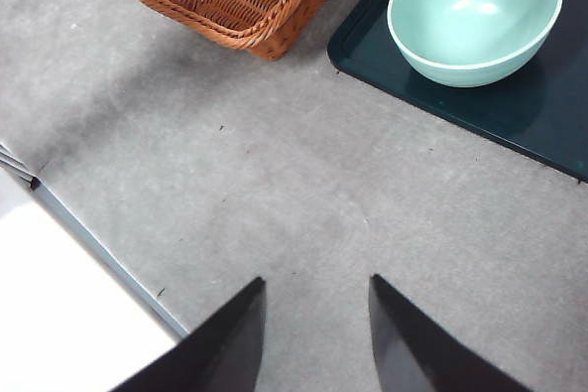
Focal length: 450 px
How far is the tray at (x=557, y=110) in front of your fingers, counting only the direction they point, in inches? Number only.
8.8
Based on this wrist cam shot, is the teal bowl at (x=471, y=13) left of where the TCP is now?
No.
Looking down from my wrist, is the tray at (x=557, y=110) off to my left?
No.
Using the camera on the wrist, should the hand be nudged up or down to point right at the teal bowl?
up
I'd like the distance from the camera to the teal bowl. Use inches. Number only.
15.0
